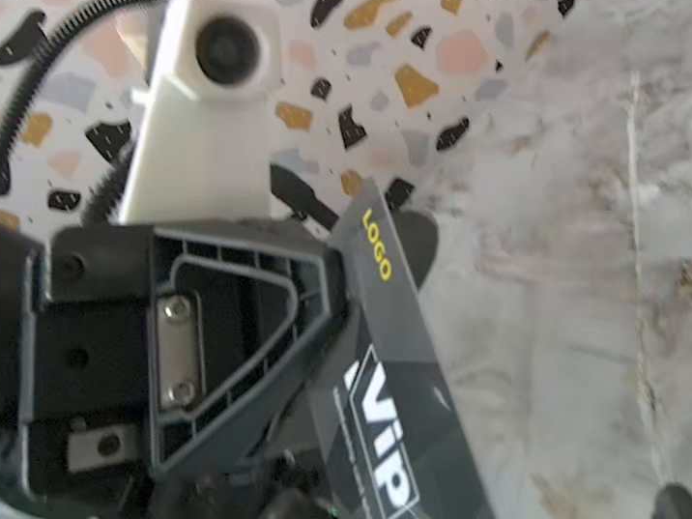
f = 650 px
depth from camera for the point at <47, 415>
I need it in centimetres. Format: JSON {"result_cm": 20.2}
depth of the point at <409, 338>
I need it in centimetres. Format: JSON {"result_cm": 13.2}
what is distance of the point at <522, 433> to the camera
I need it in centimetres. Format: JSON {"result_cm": 42.6}
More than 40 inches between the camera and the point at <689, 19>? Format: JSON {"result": false}
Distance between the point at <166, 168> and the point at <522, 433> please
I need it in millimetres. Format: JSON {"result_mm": 296}
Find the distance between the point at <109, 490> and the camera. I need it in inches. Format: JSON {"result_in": 8.3}
